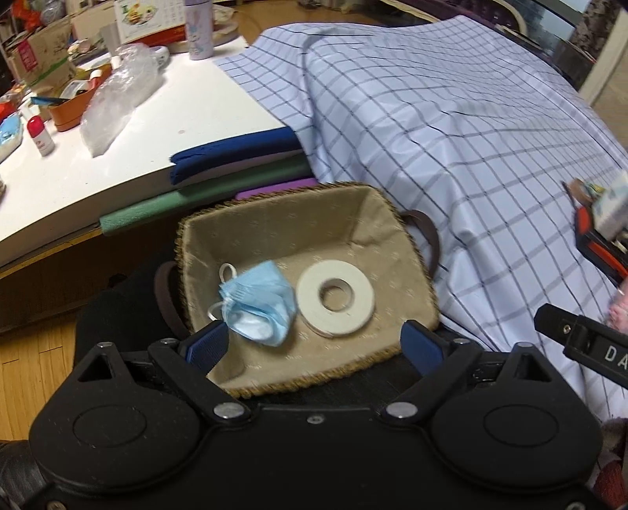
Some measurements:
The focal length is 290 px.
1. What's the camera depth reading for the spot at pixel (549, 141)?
34.3 cm.
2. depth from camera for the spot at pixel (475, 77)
50.4 cm.
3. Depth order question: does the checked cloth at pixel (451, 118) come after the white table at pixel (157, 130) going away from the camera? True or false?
False.
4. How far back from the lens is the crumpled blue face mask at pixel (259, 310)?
30.0 cm.
